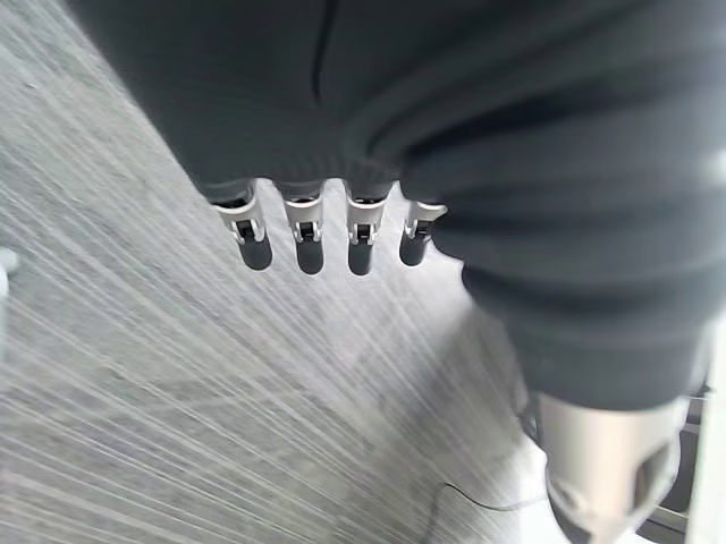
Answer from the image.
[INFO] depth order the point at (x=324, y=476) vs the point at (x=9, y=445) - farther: The point at (x=324, y=476).
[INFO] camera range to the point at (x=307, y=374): 0.80 m.
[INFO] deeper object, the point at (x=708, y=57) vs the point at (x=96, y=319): The point at (x=96, y=319).
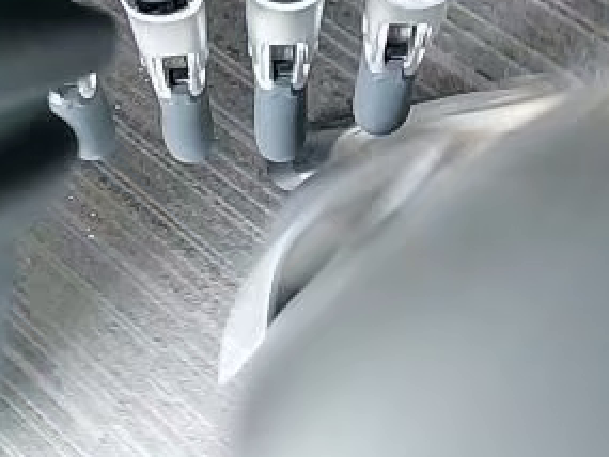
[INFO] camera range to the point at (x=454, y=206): 0.18 m.
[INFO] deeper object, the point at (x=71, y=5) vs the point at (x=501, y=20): The point at (x=501, y=20).
